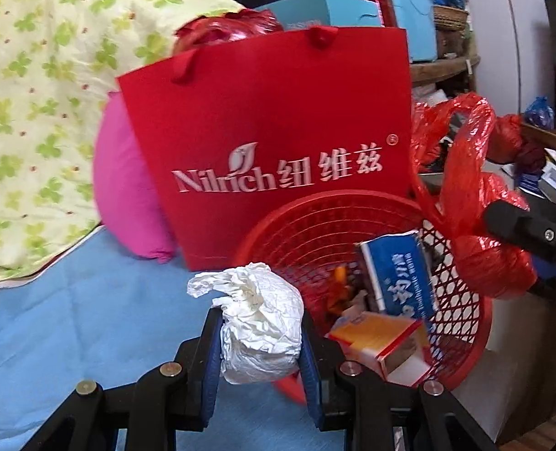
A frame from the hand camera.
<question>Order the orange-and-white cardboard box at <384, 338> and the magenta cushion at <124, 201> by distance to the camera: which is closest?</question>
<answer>the orange-and-white cardboard box</answer>
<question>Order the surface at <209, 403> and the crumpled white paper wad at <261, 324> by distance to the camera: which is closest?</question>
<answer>the surface at <209, 403></answer>
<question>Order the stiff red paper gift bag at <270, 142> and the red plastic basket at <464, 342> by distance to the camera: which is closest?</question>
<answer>the red plastic basket</answer>
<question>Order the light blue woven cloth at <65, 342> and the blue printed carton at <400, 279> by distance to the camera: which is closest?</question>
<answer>the blue printed carton</answer>
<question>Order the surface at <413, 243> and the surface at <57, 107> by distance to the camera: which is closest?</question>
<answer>the surface at <413, 243></answer>
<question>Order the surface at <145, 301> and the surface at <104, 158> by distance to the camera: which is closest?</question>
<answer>the surface at <145, 301></answer>
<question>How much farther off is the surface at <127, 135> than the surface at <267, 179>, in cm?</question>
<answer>13.6cm</answer>
